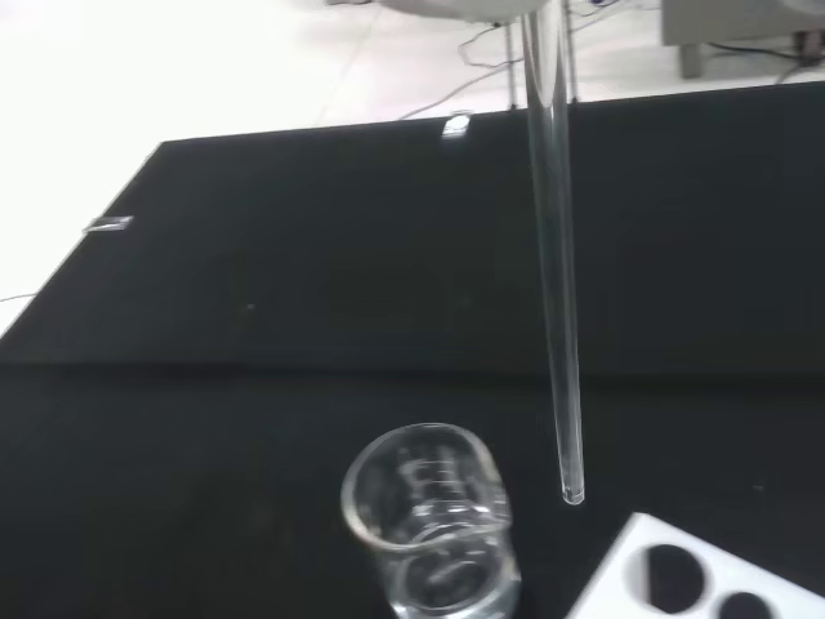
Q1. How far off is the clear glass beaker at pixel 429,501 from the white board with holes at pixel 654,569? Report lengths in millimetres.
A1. Around 125mm.

